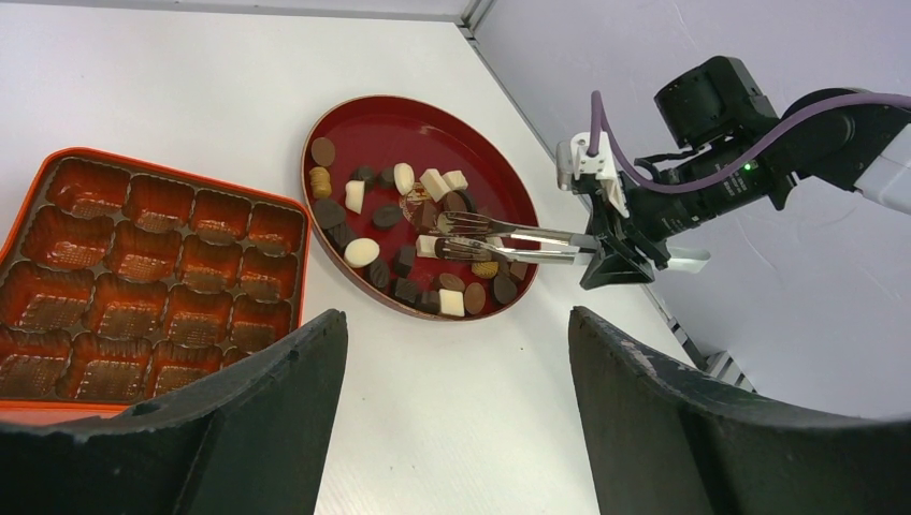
> If the robot turned its wrist camera as little as possible so that the orange gridded box at (153, 265) ended up dead centre, would it turn right or left?
(A) left
(B) right
(A)
> Pushed sideways the long way to the frame's border, which border does the orange gridded box at (153, 265) hit, right or left?
(A) left
(B) right
(B)
